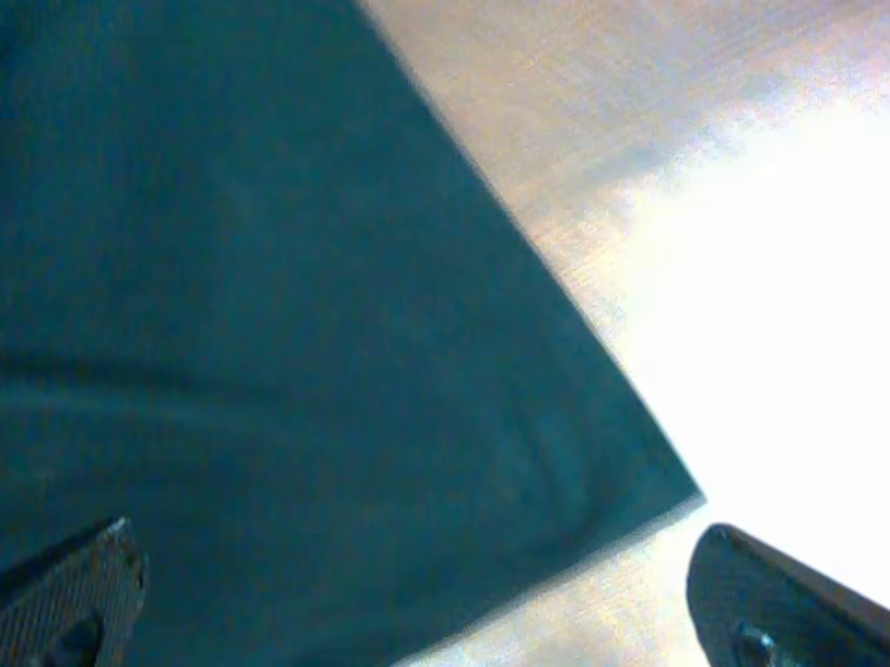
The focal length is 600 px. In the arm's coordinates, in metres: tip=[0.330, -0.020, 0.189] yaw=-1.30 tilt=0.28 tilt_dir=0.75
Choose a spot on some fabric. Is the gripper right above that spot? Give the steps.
Fabric: pixel (203, 317)
Where the gripper would land: (469, 330)
Error right in the image ≈ -0.135 m
Error up in the image ≈ 0.002 m
Image right, in the arm's axes = (cos(yaw), sin(yaw)) = (cos(-1.30), sin(-1.30)) = (0.267, -0.964)
Image up, in the arm's axes = (-sin(yaw), cos(yaw)) = (0.964, 0.267)
Move = error right × image right + error up × image up = -0.135 × (0.267, -0.964) + 0.002 × (0.964, 0.267) = (-0.034, 0.131) m
New position = tip + move = (0.330, -0.020) + (-0.034, 0.131) = (0.296, 0.111) m
Length of the move = √((-0.034)² + 0.131²) = 0.135 m
Lined up (within 0.02 m)? 0.135 ≥ 0.02, so no
